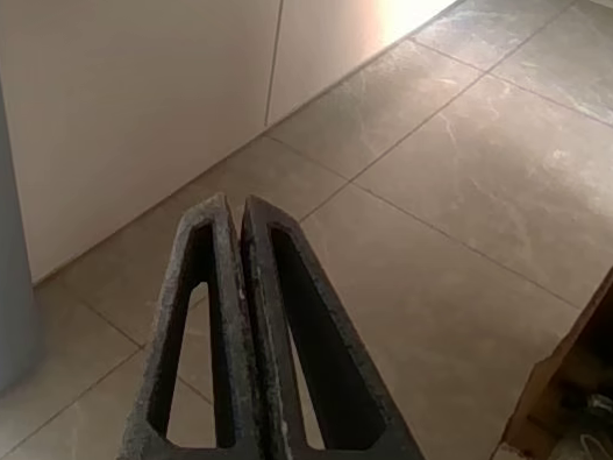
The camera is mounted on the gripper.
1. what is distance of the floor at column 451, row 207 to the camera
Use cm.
148.5 centimeters
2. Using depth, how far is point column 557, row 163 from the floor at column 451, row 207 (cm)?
27.5 centimeters
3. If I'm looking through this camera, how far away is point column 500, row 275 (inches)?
54.2 inches
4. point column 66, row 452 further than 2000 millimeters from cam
no
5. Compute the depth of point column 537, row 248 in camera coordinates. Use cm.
143.3 centimeters
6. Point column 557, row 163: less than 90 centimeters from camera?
no
